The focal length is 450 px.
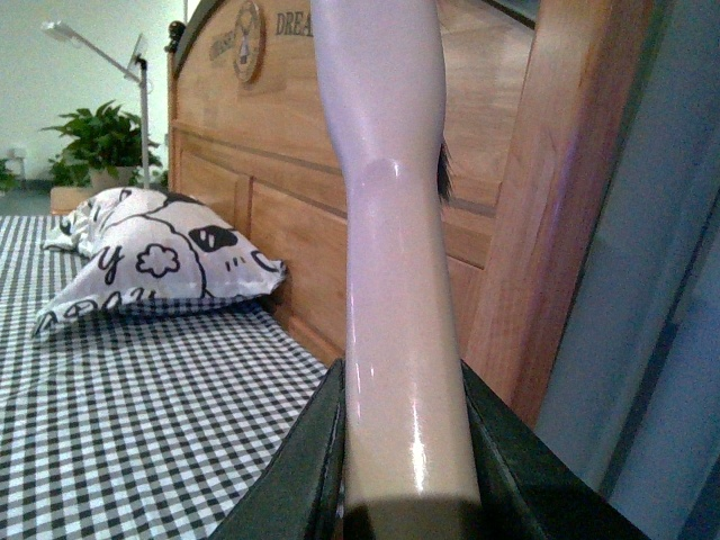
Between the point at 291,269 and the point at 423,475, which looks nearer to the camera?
the point at 423,475

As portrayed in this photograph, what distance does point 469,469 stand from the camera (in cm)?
7.9

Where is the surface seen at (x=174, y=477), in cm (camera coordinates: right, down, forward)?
(-19.1, 20.9, 45.9)

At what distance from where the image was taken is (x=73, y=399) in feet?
1.826

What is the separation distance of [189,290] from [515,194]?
59.2 cm

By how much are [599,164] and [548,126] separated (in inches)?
2.09

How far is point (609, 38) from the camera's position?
299 mm

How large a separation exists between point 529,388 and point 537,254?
12.3 cm

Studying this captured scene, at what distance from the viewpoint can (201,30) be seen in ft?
3.372

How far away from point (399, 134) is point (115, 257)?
72.9cm

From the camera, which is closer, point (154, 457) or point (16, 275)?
point (154, 457)

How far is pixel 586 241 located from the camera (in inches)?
14.62

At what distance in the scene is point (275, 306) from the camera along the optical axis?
2.771 feet

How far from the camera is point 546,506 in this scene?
0.200 feet

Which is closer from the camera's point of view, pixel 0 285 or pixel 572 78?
pixel 572 78

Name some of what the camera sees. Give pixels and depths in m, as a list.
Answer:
- pale pink brush handle [393,226]: 0.098 m

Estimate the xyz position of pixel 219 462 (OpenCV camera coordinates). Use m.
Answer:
(-0.152, 0.203, 0.483)

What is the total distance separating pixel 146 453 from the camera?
48.5cm
